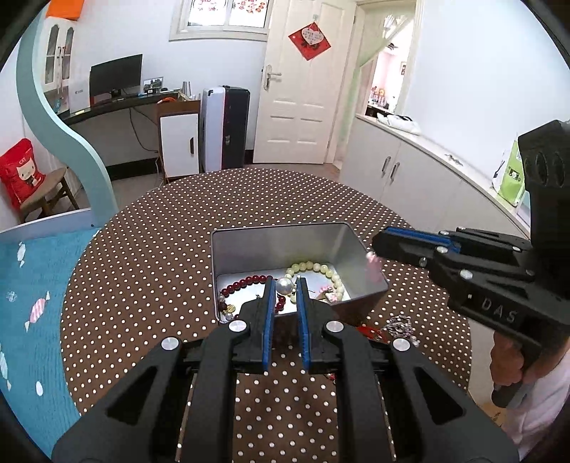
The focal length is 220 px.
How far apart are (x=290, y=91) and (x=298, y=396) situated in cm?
217.6

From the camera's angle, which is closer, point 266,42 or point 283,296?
point 283,296

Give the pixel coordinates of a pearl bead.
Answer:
(285, 284)

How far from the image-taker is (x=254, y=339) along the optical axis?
2.87 inches

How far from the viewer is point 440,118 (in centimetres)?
102.8

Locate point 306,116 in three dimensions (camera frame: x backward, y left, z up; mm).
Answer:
(-2005, -216, 1143)

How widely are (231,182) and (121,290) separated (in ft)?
0.912

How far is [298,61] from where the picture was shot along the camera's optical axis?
1.580 m

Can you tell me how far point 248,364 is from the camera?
6.3cm

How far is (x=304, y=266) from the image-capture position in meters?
0.253

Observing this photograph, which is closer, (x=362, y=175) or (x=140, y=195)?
(x=362, y=175)

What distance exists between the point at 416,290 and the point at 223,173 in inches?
15.80

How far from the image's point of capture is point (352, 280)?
22.5 centimetres

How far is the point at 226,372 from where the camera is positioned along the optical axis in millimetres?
54

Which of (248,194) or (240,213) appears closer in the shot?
(240,213)

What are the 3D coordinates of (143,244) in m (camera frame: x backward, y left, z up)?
(-0.249, 0.191, -0.020)

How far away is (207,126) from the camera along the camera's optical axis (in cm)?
142.5

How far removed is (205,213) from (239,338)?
0.277 meters
